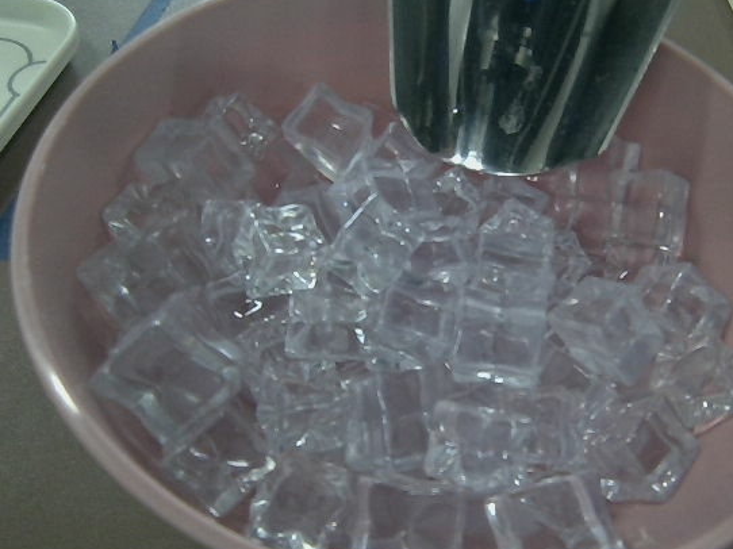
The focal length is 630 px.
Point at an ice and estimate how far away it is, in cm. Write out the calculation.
Position in the image: (551, 525)
Edge pixels: (497, 544), (607, 515)
Span in pixels = √((607 − 497)² + (544 − 515)²) = 114 px
Physical span ≈ 2.7 cm
Depth = focal length × physical span ÷ span in pixels = 630 × 2.7 ÷ 114 = 14.9 cm
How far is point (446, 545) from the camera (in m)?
0.143
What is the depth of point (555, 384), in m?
0.171
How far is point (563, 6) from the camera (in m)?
0.147
